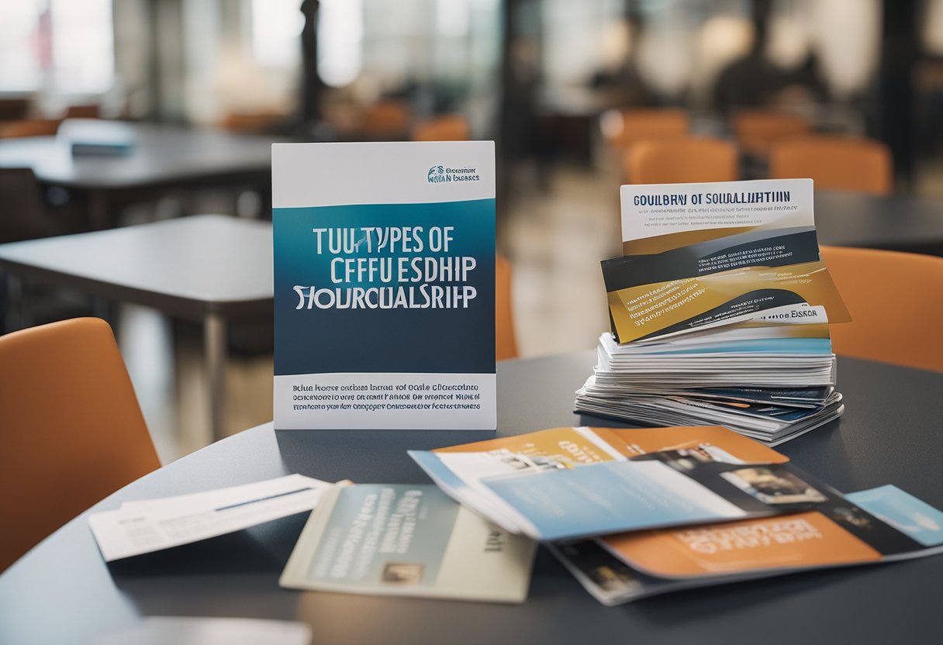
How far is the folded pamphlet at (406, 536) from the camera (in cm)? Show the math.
Opposite edges: (299, 534), (536, 547)
Actual size: about 21.9 cm
Size in the image = sqrt((536 - 299)^2 + (547 - 534)^2) = 237 px
Focal length: about 1010 px
Distance from the camera = focal length * actual size / size in the image = 1010 * 21.9 / 237 = 93.3 cm
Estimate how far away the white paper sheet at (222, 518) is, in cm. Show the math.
Opposite edges: (94, 538), (330, 483)
Actual size: about 24.2 cm
Size in the image = sqrt((330 - 94)^2 + (538 - 483)^2) = 242 px
Distance from the camera = focal length * actual size / size in the image = 1010 * 24.2 / 242 = 101.0 cm
